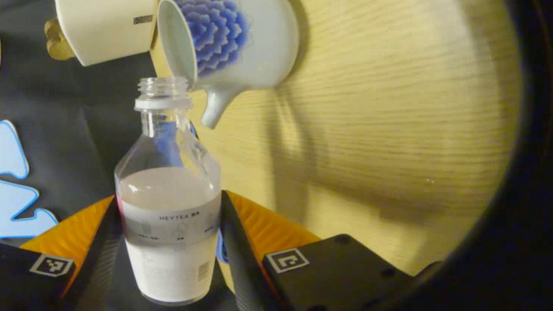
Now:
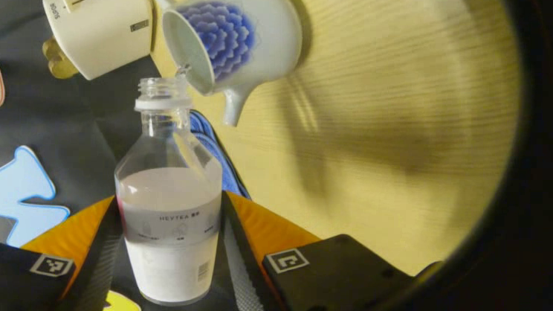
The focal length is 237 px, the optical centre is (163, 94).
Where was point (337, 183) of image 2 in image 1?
[311, 207]
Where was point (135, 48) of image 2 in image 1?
[135, 42]
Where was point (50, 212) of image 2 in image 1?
[19, 192]
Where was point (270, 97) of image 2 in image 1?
[256, 109]
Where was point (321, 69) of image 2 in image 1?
[312, 85]
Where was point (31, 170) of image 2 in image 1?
[9, 146]
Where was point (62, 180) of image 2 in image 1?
[38, 161]
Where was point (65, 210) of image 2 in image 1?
[35, 192]
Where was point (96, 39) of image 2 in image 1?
[97, 26]
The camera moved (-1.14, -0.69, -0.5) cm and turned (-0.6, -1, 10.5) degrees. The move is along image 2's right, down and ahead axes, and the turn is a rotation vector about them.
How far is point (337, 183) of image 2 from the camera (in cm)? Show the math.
Match in image 1: (311, 207)
Lens distortion: too large to triangulate
Depth ≈ 15.4 cm
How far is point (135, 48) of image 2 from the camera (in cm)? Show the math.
Match in image 1: (135, 42)
Lens distortion: too large to triangulate
Depth ≈ 44.9 cm
